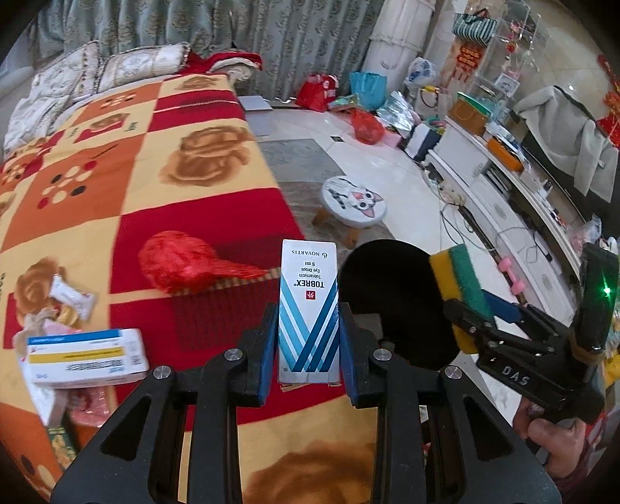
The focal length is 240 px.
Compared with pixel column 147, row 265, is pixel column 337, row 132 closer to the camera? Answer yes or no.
No.
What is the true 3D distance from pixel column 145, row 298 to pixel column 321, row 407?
19.8 cm.
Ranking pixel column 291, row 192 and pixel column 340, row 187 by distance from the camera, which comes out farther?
Pixel column 291, row 192.
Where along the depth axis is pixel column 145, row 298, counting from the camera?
19.9 cm.
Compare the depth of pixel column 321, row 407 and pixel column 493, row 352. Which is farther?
Pixel column 321, row 407.
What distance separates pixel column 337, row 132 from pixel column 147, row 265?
175.0 cm.
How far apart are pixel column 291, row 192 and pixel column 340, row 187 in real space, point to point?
27.2 cm.
